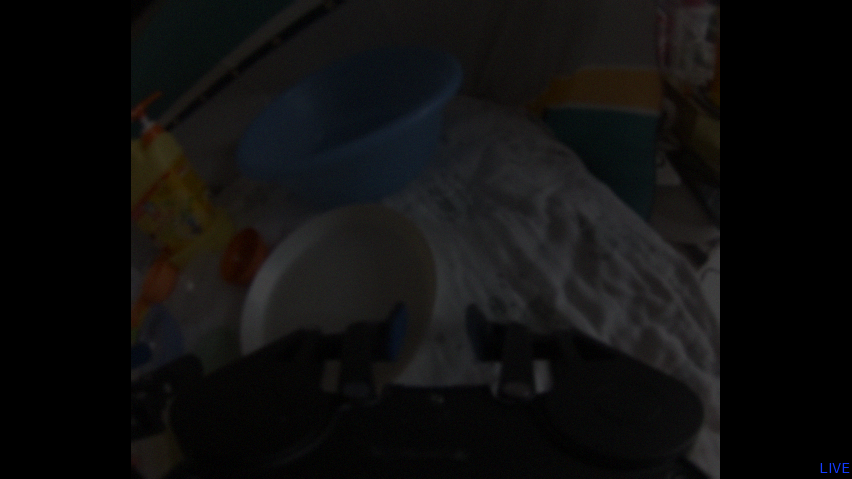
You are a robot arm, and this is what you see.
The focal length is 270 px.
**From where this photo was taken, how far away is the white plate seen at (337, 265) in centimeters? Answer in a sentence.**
It's 23.8 centimetres away.

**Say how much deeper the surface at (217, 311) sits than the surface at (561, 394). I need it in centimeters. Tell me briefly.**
by 18.8 centimetres

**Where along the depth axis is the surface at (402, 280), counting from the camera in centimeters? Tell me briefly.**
Roughly 20.7 centimetres from the viewpoint.

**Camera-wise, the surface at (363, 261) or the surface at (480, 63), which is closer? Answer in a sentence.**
That's the surface at (363, 261).

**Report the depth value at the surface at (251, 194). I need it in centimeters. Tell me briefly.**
Looks like 34.4 centimetres.

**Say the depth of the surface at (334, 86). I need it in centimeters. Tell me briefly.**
Close to 34.3 centimetres.

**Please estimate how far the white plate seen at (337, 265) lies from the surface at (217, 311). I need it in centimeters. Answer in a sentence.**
I get 17.6 centimetres.

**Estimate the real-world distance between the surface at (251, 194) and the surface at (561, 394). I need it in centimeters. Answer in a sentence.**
It's about 44.0 centimetres.

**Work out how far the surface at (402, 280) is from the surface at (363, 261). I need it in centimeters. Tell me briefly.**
Around 4.8 centimetres.

